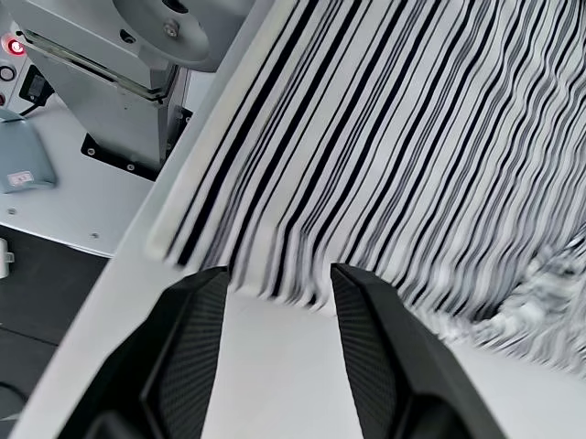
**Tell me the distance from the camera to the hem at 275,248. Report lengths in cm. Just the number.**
11.8

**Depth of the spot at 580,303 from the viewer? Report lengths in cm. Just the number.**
18.2

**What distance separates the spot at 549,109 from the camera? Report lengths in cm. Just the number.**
16.7

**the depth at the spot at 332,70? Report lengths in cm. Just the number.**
12.1

